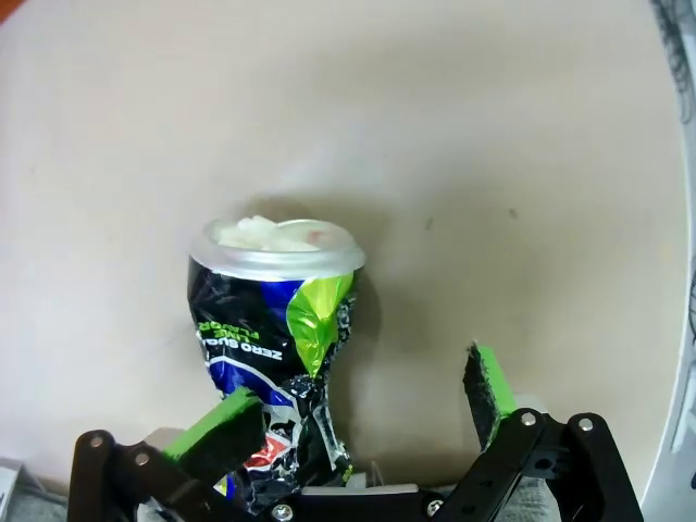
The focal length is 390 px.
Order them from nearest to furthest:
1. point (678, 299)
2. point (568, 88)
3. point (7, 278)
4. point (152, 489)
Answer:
point (152, 489), point (568, 88), point (678, 299), point (7, 278)

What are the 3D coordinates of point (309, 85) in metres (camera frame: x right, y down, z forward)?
(-0.015, -0.070, 0.139)

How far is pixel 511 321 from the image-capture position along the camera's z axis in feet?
0.53

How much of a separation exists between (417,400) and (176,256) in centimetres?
12.9

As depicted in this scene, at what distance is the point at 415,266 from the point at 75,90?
0.18m

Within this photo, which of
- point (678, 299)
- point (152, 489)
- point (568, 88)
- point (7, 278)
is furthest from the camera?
point (7, 278)

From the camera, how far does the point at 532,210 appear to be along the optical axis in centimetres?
14.6

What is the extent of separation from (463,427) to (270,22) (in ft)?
0.67

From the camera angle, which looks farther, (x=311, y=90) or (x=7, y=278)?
(x=7, y=278)

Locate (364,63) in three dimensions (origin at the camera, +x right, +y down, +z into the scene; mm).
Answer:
(6, -77, 135)

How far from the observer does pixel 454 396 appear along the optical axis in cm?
17.6

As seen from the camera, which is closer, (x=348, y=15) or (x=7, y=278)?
(x=348, y=15)

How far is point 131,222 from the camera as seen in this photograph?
16.4 centimetres

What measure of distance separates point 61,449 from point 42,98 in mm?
254

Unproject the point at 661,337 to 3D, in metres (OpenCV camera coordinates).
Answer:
(0.163, 0.036, 0.158)

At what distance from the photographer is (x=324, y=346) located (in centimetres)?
12.7

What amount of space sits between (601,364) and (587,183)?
0.09 metres

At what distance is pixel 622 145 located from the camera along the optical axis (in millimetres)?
133

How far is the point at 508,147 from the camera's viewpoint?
0.14 meters

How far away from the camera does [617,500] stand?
0.06 m

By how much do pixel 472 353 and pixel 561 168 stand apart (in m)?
0.08

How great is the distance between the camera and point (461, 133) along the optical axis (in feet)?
0.46
